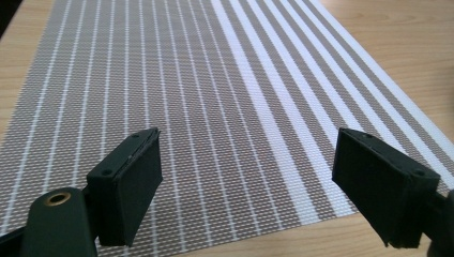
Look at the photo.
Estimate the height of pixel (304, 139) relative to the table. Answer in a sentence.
Pixel (304, 139) is 0.000 meters above the table.
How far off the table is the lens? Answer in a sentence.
The camera is 0.123 meters above the table.
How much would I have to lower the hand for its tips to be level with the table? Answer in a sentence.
The tool tip's height over the table is 0.031 meters.
